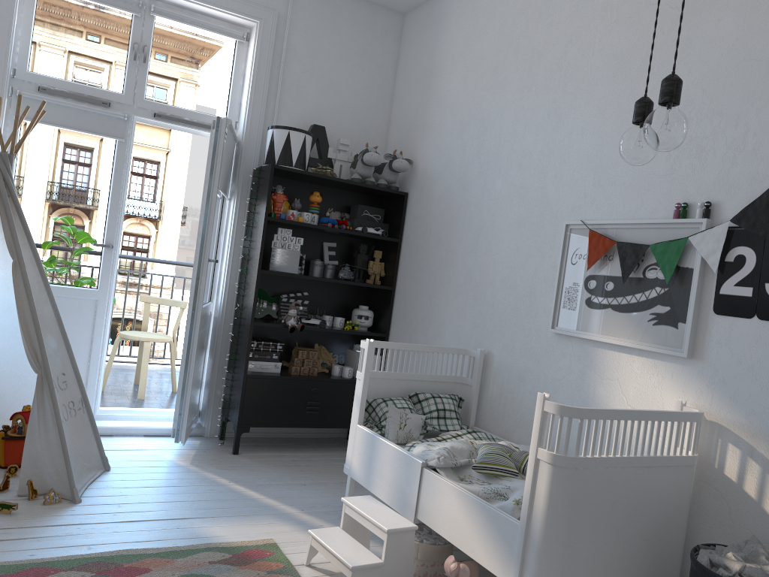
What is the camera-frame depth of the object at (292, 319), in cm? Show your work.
Edge pixels: (292, 302), (300, 331)
True span across the line of sight ≈ 17.7 cm
Span in the image = √((300 − 292)² + (331 − 302)²) = 30 px
Focal length ≈ 670 px
Depth = focal length × true span / span in the image = 670 × 17.7 / 30 = 395.3 cm
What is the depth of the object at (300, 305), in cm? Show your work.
Edge pixels: (278, 305), (308, 305)
True span across the line of sight ≈ 18.9 cm
Span in the image = 308 − 278 = 30 px
Depth = focal length × true span / span in the image = 670 × 18.9 / 30 = 422.1 cm
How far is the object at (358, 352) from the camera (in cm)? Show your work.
Edge pixels: (345, 359), (376, 341)
True span across the line of sight ≈ 23.7 cm
Span in the image = √((376 − 345)² + (359 − 341)²) = 36 px
Depth = focal length × true span / span in the image = 670 × 23.7 / 36 = 441.1 cm
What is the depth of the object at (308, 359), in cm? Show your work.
Edge pixels: (292, 351), (334, 364)
True span across the line of sight ≈ 28.3 cm
Span in the image = √((334 − 292)² + (364 − 351)²) = 44 px
Depth = focal length × true span / span in the image = 670 × 28.3 / 44 = 430.9 cm
